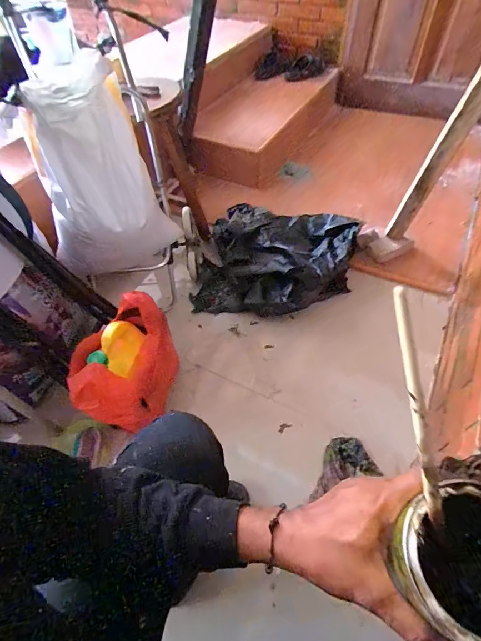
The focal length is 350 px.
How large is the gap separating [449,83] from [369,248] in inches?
46.28

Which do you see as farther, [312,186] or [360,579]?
[312,186]

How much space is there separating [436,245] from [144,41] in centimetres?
184.4

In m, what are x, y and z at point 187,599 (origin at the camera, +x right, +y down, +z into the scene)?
(-0.107, 0.562, 0.710)

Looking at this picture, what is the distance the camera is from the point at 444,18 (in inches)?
59.22

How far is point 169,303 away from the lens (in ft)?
4.002

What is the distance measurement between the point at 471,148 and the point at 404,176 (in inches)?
11.29

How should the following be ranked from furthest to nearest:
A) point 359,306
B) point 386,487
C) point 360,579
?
point 359,306, point 386,487, point 360,579

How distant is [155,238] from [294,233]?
519mm

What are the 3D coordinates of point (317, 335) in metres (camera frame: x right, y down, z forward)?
(0.227, 0.045, 1.031)

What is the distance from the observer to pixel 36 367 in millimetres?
840

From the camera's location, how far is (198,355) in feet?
3.482

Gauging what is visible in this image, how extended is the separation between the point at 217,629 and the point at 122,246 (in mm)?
868

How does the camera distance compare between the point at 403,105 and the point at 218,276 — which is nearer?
the point at 218,276

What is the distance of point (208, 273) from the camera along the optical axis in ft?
4.048

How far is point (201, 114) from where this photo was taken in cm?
158.7

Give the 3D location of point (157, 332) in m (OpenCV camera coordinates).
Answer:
(-0.192, 0.028, 0.812)

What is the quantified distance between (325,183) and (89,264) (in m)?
1.322

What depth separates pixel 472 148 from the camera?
5.222 ft

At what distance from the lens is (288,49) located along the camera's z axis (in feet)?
5.751

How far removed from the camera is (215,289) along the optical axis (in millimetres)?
1191

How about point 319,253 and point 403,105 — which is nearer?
point 319,253

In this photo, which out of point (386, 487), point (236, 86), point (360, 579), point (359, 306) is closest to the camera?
point (360, 579)
